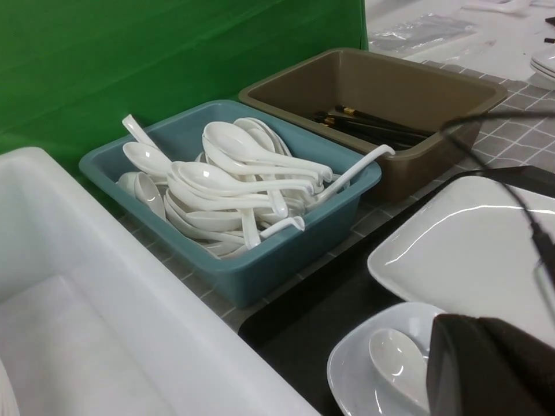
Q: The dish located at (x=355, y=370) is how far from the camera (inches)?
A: 17.1
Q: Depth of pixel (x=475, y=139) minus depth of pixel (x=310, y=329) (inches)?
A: 8.4
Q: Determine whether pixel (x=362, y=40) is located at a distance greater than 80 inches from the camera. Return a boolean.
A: False
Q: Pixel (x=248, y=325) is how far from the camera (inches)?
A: 20.1
